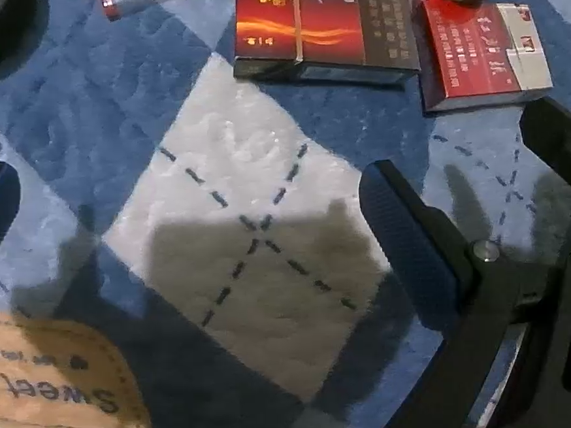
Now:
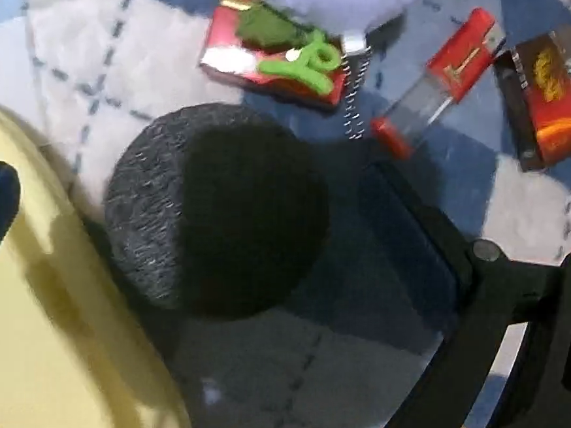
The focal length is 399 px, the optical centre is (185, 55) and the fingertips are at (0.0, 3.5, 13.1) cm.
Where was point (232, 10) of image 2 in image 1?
out of view
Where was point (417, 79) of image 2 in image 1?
out of view
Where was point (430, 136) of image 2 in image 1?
[146, 11]
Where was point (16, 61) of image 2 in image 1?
out of view
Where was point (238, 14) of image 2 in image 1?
out of view
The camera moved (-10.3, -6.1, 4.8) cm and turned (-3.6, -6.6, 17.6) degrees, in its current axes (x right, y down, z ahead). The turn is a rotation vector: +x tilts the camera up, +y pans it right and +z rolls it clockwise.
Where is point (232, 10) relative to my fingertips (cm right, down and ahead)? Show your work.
Same point in image 1: out of view, so can't triangulate
Depth ~ 14.4 cm
Right of the camera = (x - centre x) * depth / focal length = (232 - 185) * 14.4 / 399 = 1.7 cm
Down from the camera = (y - centre y) * depth / focal length = (10 - 55) * 14.4 / 399 = -1.6 cm
From the fingertips = (right, down, depth) - fingertips = (1.7, -1.6, 14.4) - (0.0, 3.5, 13.1) = (1.7, -5.1, 1.3) cm
Between the fingers? no
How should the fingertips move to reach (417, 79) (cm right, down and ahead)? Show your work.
Same point in image 1: out of view, so can't triangulate
Depth ~ 14.2 cm
Right of the camera ~ 9.4 cm
Down from the camera ~ 1.0 cm
From the fingertips = (right, down, depth) - fingertips = (9.4, 1.0, 14.2) - (0.0, 3.5, 13.1) = (9.4, -2.5, 1.1) cm
Between the fingers? no
